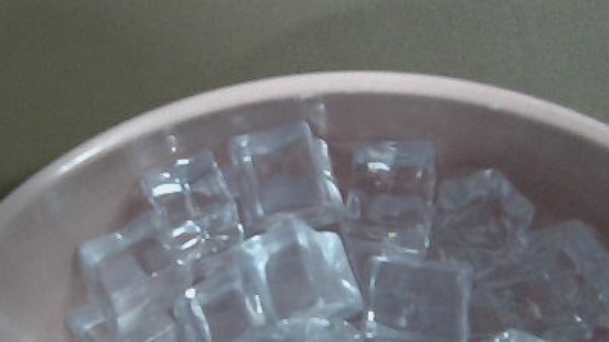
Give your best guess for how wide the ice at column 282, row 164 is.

In reality, the ice at column 282, row 164 is 2.3 cm wide.

